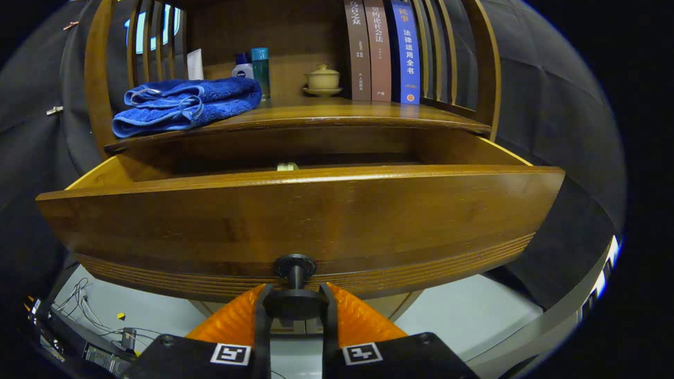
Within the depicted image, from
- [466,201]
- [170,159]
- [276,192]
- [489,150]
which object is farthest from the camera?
[170,159]

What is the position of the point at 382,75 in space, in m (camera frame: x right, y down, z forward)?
(0.093, -0.239, 0.367)

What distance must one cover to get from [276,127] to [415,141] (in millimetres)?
269

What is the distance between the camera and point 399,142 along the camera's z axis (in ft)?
1.28

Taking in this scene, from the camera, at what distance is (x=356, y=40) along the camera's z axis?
325 mm

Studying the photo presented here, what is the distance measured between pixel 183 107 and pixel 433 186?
26.1 centimetres

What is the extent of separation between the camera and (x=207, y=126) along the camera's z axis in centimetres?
20.4

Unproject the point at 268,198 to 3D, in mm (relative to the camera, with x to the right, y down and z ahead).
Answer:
(-35, 5, 113)

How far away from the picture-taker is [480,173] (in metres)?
0.13

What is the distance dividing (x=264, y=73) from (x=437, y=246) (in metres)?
0.47

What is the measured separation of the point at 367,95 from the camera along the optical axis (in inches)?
15.29

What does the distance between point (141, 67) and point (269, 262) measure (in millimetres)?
439

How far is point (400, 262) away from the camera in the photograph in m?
0.15

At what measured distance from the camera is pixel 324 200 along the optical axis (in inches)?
4.68

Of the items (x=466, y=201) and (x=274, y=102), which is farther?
(x=274, y=102)

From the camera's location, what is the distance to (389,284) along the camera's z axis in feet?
0.49

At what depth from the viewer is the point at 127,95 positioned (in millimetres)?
196

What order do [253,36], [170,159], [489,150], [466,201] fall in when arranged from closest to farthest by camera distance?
[466,201] < [489,150] < [170,159] < [253,36]

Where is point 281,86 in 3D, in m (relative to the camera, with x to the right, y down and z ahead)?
(-0.125, -0.292, 0.496)

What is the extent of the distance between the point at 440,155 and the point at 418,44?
24.6 cm

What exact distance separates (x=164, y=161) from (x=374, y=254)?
1.245 ft

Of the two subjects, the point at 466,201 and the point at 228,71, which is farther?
the point at 228,71
